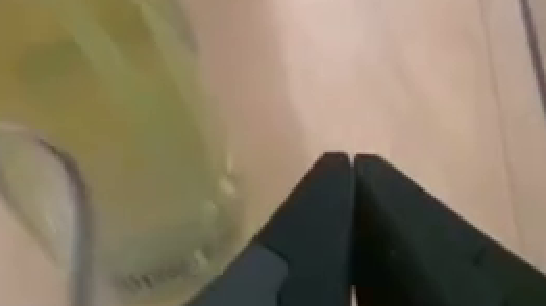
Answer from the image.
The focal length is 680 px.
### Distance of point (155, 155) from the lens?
Approximately 18.5 centimetres.

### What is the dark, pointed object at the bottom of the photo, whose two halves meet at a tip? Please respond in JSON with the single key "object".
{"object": "gripper fingers"}

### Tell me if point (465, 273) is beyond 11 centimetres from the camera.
Nope.

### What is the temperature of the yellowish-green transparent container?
The photo cannot show that.

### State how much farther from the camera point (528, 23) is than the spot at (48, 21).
Approximately 13.9 centimetres.

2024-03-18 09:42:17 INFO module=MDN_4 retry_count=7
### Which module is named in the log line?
MDN_4

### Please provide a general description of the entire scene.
The photo is a blurry close-up of a transparent container with a yellowish-green tint on the left, resting on a pale, pinkish-beige surface. A curved grey shape crosses the lower left corner, and a pair of black gripper fingers extends in from the bottom edge. Thin lines run along the surface toward the right side.

